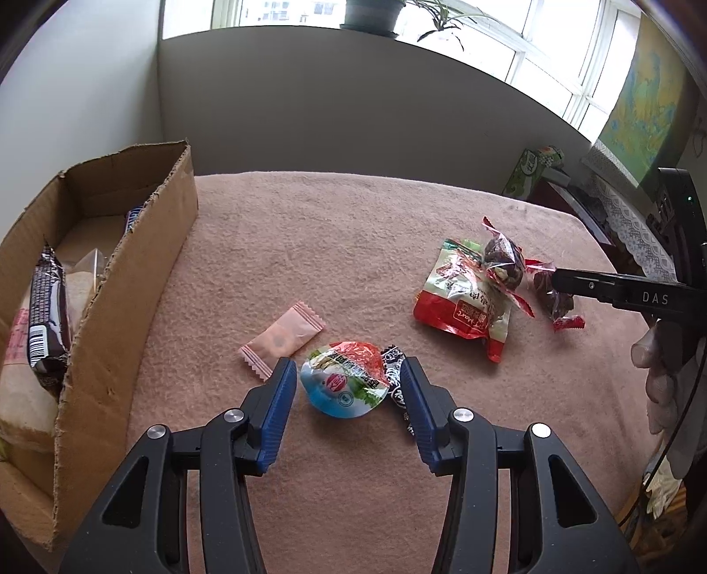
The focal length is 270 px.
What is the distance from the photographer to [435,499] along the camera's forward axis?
0.103m

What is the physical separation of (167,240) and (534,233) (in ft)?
1.268

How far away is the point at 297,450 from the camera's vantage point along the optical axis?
11.1cm

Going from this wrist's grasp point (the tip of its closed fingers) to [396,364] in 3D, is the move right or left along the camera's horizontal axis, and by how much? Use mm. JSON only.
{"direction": "right", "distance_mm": 27}

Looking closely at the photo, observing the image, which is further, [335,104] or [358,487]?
[335,104]

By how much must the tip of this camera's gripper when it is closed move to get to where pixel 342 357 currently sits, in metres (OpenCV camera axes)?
(-0.003, -0.003, 0.002)

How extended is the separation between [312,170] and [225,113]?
292mm

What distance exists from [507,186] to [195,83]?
105.0 centimetres

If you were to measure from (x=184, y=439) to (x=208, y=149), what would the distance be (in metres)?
0.722

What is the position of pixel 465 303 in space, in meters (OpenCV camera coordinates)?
(0.078, 0.007, 0.170)

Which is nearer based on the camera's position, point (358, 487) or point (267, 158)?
point (358, 487)

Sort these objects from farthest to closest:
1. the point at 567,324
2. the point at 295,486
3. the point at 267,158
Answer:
the point at 267,158 → the point at 567,324 → the point at 295,486

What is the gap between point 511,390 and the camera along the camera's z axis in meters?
0.149

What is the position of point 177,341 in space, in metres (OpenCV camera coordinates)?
(-0.097, 0.027, 0.132)

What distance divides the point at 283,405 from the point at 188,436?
0.038 metres

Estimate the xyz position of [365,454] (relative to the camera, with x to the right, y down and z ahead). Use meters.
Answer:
(0.008, 0.078, 0.115)

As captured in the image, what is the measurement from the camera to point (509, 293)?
0.576ft

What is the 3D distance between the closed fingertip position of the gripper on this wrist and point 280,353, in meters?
0.036

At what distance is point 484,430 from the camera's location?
64 millimetres

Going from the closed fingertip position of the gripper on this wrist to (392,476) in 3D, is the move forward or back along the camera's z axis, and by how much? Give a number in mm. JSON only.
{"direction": "back", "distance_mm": 21}

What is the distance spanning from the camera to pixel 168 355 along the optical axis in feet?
0.410

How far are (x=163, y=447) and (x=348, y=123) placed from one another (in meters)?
0.730

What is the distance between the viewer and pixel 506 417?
136mm

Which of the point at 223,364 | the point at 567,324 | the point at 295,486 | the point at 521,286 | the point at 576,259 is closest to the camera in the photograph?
the point at 295,486

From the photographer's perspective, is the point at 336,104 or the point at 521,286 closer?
the point at 521,286

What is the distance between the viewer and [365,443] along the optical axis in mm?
119

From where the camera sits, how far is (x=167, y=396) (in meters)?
0.112
